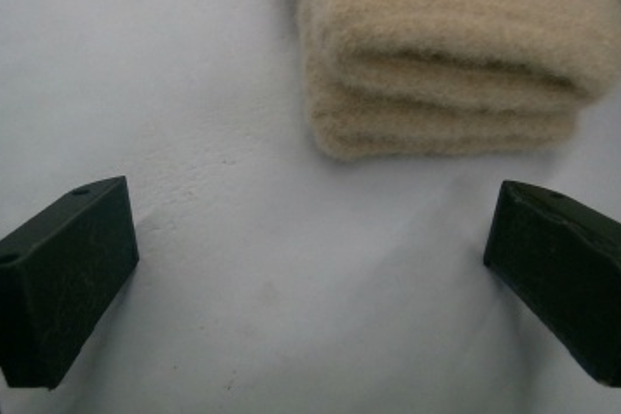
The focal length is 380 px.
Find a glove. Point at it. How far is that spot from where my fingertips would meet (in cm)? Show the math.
Where the fingertips would meet: pixel (320, 212), depth ≈ 11.2 cm
Glove: pixel (456, 75), depth ≈ 8.6 cm
Forward = object depth - fingertip depth = 8.6 - 11.2 = -2.6 cm
Right of the fingertips ≈ 2.9 cm
Down from the fingertips ≈ -3.2 cm
Straight-line distance = √(forward² + right² + down²) = √((-2.6)² + 2.9² + (-3.2)²) = 5.0 cm
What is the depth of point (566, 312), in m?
0.067
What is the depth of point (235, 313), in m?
0.092
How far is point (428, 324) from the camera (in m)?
0.092
